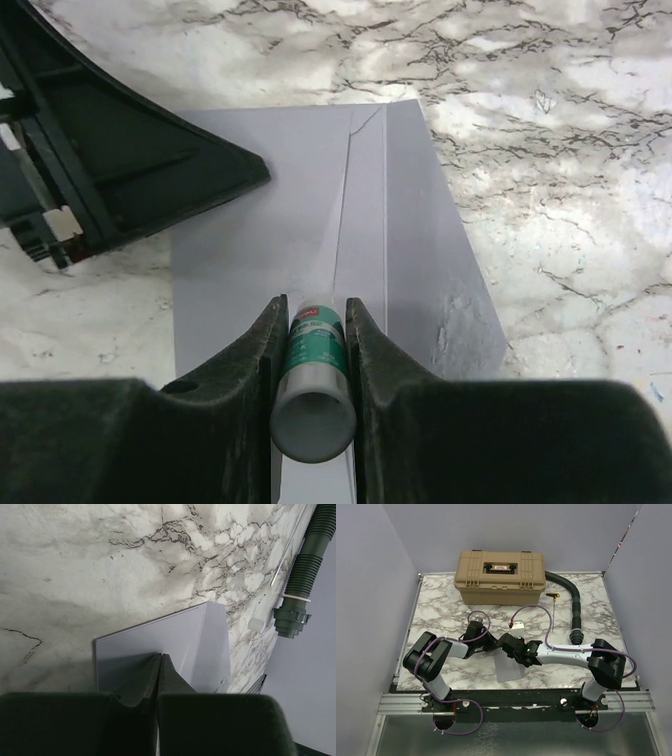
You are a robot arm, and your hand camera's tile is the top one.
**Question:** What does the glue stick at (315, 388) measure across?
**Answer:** 1.8 centimetres

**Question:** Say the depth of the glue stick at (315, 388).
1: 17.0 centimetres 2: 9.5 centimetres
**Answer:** 2

